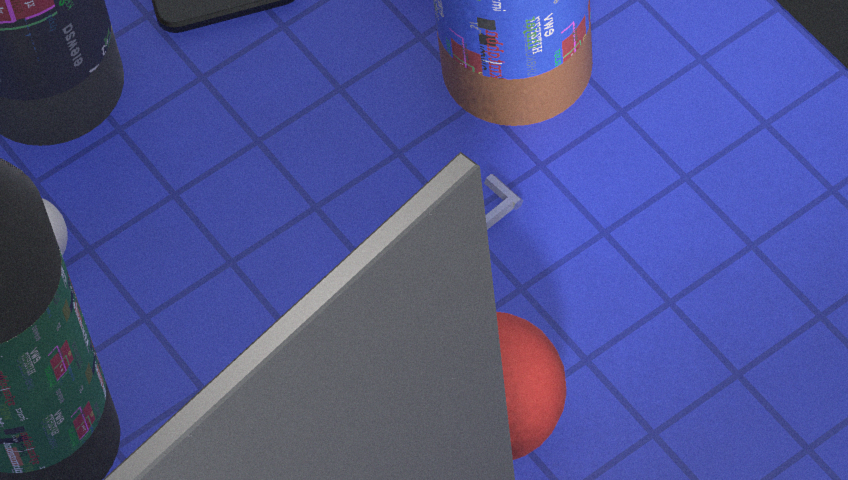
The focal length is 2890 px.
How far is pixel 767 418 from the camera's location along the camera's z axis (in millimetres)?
1333

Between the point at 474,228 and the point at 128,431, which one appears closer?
the point at 474,228

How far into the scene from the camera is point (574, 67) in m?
1.412

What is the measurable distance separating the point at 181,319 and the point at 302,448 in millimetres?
501

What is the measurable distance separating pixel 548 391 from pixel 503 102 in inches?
7.19

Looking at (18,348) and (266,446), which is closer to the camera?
(266,446)

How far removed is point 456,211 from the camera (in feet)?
2.875

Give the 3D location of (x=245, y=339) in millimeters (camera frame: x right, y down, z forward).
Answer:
(-85, 47, 1377)

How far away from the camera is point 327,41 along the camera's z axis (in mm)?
1468

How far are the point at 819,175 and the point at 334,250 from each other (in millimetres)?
238

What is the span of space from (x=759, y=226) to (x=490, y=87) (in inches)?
5.78

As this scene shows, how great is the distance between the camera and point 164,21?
4.831 ft

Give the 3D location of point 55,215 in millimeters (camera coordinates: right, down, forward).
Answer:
(-177, -12, 1386)

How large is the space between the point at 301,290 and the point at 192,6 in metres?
0.178

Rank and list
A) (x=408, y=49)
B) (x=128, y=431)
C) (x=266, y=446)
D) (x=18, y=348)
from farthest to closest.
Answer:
(x=408, y=49) > (x=128, y=431) > (x=18, y=348) > (x=266, y=446)

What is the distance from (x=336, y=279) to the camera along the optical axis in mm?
852

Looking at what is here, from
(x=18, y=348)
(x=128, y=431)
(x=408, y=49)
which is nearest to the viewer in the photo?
(x=18, y=348)

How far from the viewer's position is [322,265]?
4.581 feet

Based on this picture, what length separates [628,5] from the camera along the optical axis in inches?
57.67

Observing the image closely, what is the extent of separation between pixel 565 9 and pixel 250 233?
190mm

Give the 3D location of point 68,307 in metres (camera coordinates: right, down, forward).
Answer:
(-0.153, 0.029, 1.242)

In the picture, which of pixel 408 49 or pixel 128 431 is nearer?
pixel 128 431

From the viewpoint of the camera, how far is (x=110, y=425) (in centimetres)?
133.2
